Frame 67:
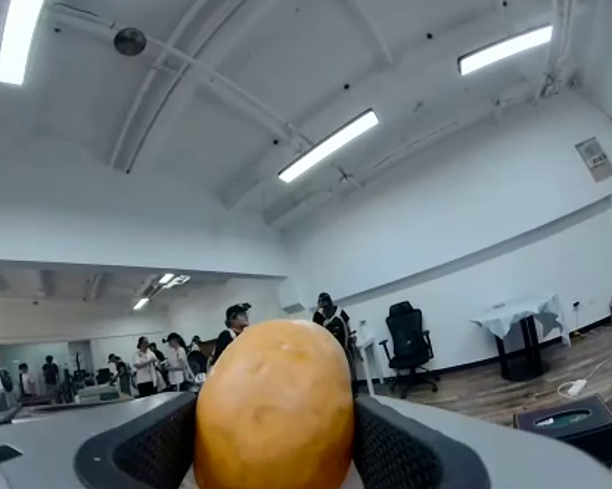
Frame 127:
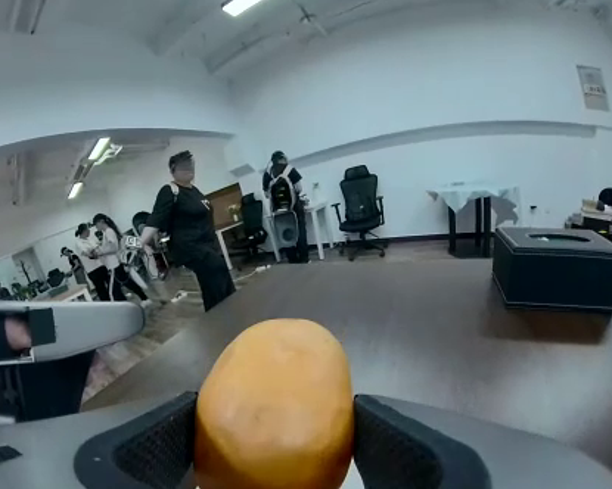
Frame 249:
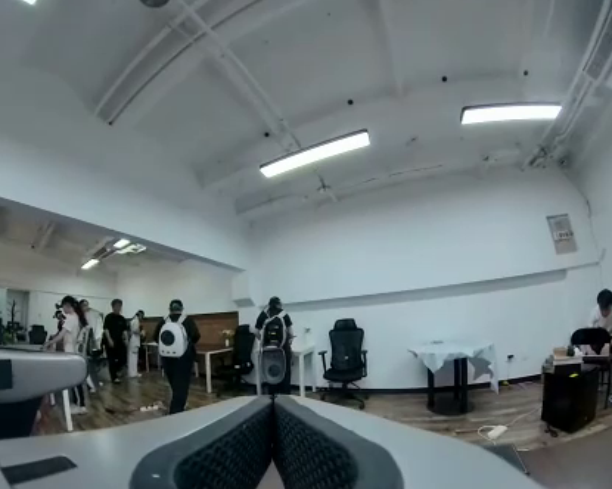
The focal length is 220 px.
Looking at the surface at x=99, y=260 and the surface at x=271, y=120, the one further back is the surface at x=99, y=260.
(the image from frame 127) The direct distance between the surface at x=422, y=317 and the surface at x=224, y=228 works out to 3.90 m.
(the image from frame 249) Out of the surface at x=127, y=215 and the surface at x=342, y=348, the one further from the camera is the surface at x=342, y=348.
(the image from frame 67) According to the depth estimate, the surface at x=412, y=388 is 2.53 m from the camera.
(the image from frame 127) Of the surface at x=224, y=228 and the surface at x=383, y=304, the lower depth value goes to the surface at x=383, y=304.
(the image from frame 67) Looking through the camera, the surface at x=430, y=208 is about 3.18 m away.
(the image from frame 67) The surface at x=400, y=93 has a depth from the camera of 2.64 m.
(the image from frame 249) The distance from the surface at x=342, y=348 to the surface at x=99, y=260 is 6.12 m.
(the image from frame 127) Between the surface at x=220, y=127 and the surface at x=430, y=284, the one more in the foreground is the surface at x=430, y=284.
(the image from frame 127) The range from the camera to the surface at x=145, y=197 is 5.20 m.
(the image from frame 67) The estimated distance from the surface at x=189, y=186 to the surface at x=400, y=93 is 3.16 m.
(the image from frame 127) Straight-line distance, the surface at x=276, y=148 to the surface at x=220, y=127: 0.93 m.
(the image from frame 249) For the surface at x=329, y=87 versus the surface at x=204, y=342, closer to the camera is the surface at x=329, y=87.
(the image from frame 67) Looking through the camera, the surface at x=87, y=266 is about 1.62 m away.
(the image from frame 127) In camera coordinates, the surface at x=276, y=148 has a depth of 3.56 m.
